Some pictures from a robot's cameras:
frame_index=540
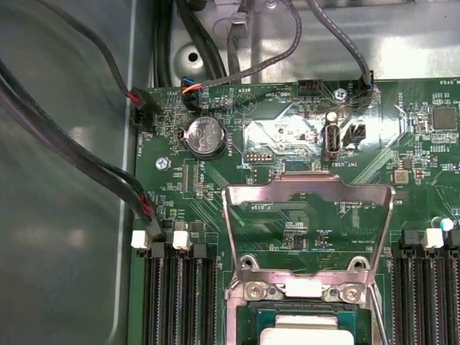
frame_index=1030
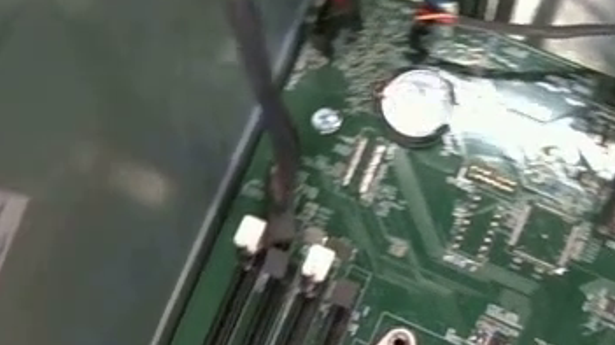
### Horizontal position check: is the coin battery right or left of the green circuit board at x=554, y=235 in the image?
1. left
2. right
1.

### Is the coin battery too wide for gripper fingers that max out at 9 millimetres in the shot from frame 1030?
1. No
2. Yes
2.

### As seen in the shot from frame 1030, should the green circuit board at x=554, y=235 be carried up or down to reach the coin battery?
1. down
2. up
2.

